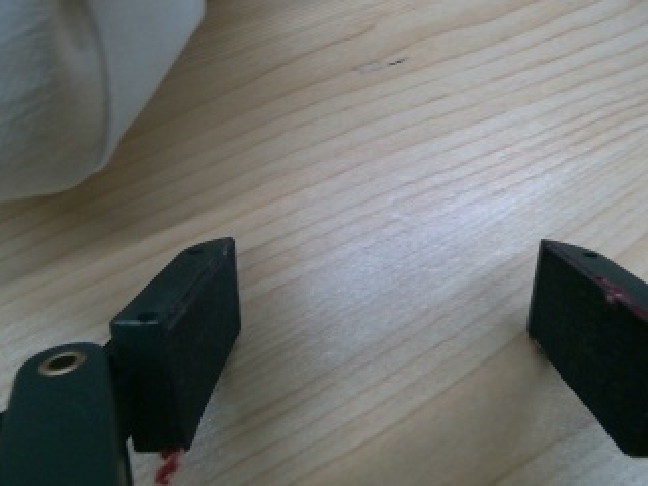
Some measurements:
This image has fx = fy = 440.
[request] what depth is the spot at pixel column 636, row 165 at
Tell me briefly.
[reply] That's 12.5 centimeters.
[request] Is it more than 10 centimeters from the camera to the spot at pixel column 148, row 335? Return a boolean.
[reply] false
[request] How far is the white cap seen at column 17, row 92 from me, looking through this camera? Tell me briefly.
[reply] Around 5.4 centimeters.
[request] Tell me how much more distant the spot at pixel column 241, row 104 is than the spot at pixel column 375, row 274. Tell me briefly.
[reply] Around 3.2 centimeters deeper.
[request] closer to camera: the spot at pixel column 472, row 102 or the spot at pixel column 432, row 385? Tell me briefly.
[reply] The spot at pixel column 432, row 385, it seems.
